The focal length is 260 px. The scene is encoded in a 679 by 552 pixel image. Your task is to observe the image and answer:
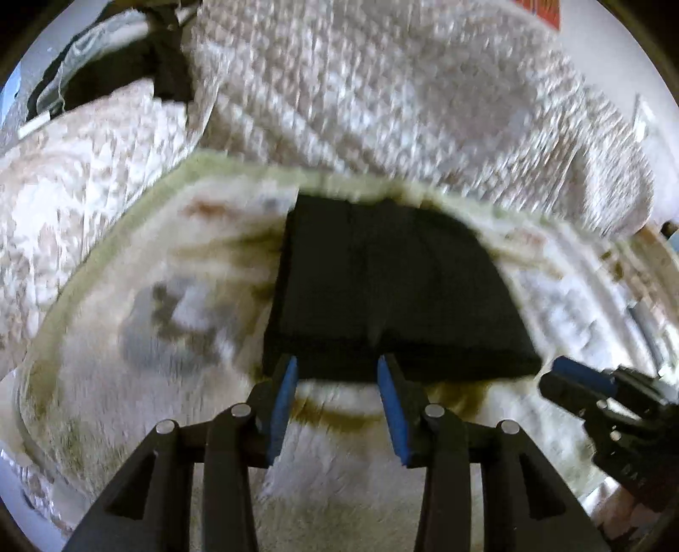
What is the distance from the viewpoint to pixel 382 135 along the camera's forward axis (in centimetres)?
39.4

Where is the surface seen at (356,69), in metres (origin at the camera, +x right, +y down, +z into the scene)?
(0.037, -0.390, 0.333)

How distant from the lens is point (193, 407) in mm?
119

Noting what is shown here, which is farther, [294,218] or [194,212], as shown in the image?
[194,212]

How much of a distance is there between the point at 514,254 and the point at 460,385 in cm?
24.0

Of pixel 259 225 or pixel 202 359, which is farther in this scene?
pixel 259 225

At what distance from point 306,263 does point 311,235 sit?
0.108ft

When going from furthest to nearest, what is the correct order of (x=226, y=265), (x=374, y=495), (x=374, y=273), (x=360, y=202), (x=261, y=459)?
1. (x=360, y=202)
2. (x=226, y=265)
3. (x=374, y=273)
4. (x=374, y=495)
5. (x=261, y=459)

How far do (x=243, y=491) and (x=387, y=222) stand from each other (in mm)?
224

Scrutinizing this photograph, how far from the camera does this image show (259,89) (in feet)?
1.092

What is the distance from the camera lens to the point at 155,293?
171 mm

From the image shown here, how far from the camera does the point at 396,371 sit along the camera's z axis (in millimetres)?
101

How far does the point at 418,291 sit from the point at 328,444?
11.1 centimetres

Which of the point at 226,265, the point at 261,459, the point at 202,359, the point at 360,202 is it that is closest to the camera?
the point at 261,459

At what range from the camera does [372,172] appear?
42.9 centimetres

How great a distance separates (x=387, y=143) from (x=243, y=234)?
317 mm

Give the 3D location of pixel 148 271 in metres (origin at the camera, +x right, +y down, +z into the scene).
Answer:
(-0.161, -0.017, 0.183)

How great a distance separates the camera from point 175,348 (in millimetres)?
142

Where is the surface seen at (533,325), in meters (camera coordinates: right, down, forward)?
(0.193, 0.032, 0.200)

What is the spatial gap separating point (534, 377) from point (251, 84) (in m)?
0.547

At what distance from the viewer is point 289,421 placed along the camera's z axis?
0.129 m

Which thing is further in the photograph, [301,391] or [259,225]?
[259,225]

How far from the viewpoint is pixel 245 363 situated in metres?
0.150
